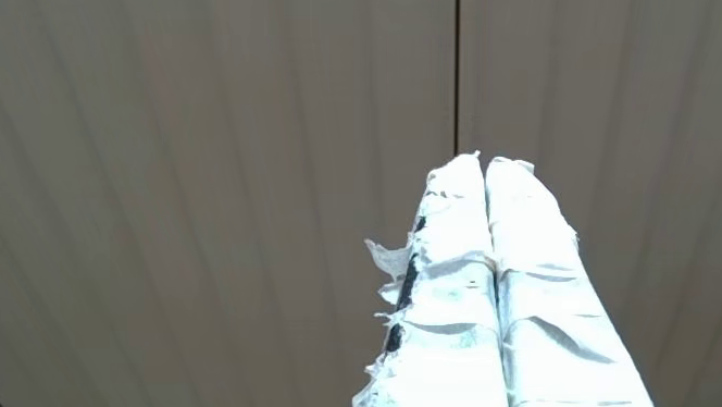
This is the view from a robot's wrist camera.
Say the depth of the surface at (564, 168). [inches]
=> 19.2 inches or so.
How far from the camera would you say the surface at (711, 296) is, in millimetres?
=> About 586 millimetres.
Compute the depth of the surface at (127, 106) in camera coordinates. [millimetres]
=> About 456 millimetres from the camera.
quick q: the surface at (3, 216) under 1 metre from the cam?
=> yes
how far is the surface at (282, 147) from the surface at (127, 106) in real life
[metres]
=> ~0.097 metres
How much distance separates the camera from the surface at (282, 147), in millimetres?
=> The camera is 476 millimetres from the surface at (282, 147).
